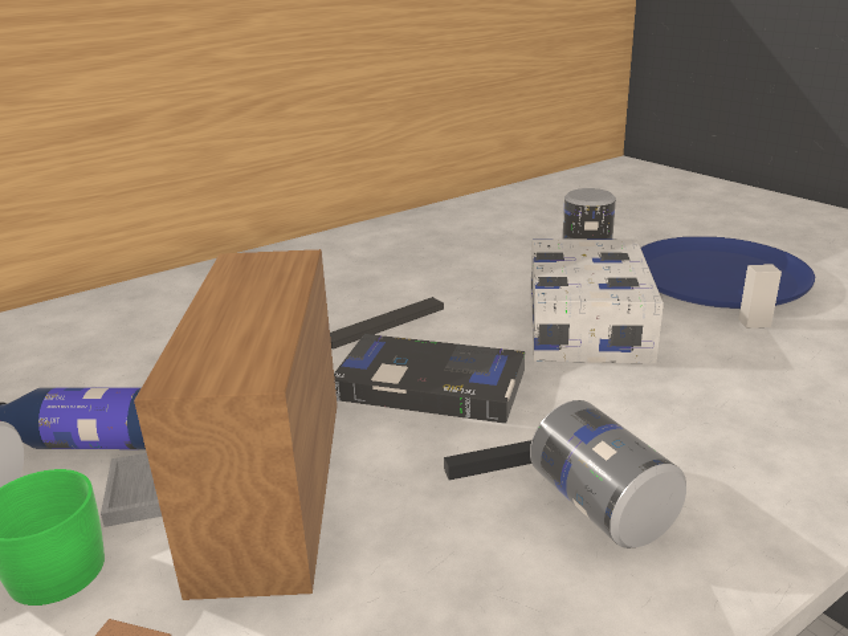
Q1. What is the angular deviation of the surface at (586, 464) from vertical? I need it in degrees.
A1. 39

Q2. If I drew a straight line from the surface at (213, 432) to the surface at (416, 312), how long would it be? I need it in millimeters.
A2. 484

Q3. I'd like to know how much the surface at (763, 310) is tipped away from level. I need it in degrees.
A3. 90

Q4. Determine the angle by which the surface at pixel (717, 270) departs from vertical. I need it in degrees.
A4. 90

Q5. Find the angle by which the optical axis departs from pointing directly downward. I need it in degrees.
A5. 64

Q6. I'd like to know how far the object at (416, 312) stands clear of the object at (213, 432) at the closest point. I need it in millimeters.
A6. 124

